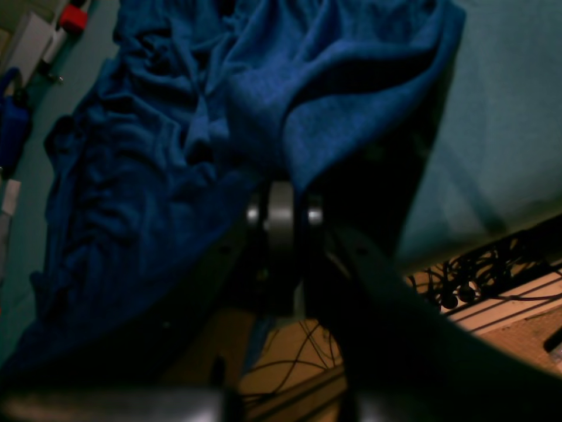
[request] Now determine: the spot at pixel <481, 143> or the spot at pixel <92, 255>, which is farther from the camera?
[reply] spot at pixel <92, 255>
[request] Straight-line distance, the spot at pixel <78, 239> to the spot at pixel <202, 218> (centimetres)?
[reply] 23
[request] What's the z-distance of the spot at pixel <78, 239> from the camera (centimetres)?
[reply] 40
[request] Is the spot at pixel <167, 27> nearer to the point the photo was taken from than the spot at pixel <202, 218>? Write 1 for yes and 0 for no.
[reply] 0
[request] Let me check the distance from the spot at pixel <547, 54> to the spot at pixel <156, 177>. In centimetres, please.
[reply] 30
[request] camera to the spot at pixel <547, 54> distance pls
In centimetres, please.
[reply] 14
[request] Would you say the spot at pixel <156, 177> sits under 50 cm away from the camera? Write 1 for yes and 0 for no.
[reply] 1
[request] Taking depth into account, what's the distance between the spot at pixel <167, 27> and the spot at pixel <92, 255> (centimetres)?
[reply] 26
